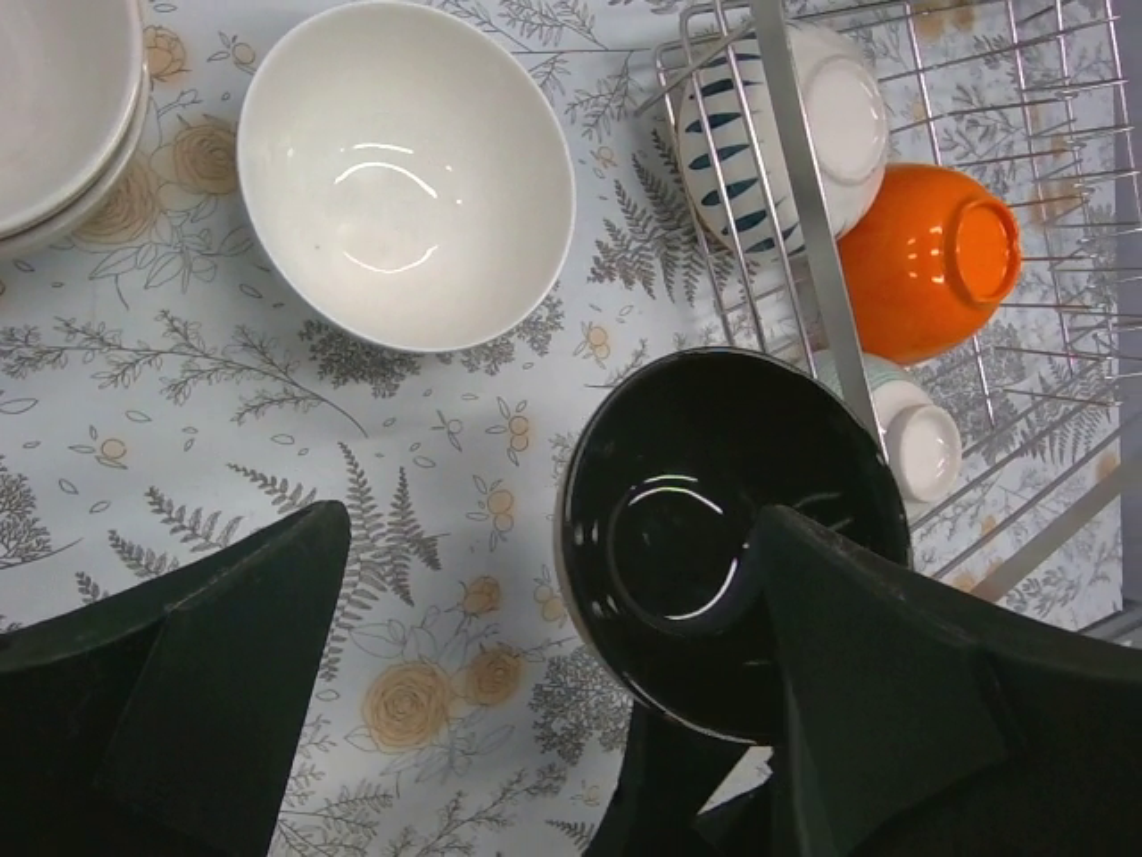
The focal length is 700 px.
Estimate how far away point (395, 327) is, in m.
0.260
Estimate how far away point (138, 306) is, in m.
0.254
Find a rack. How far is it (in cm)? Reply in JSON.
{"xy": [1017, 397], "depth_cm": 52.1}
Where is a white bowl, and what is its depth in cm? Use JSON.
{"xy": [405, 174], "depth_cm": 28.3}
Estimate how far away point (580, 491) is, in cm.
20.9
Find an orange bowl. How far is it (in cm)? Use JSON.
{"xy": [930, 259], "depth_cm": 35.2}
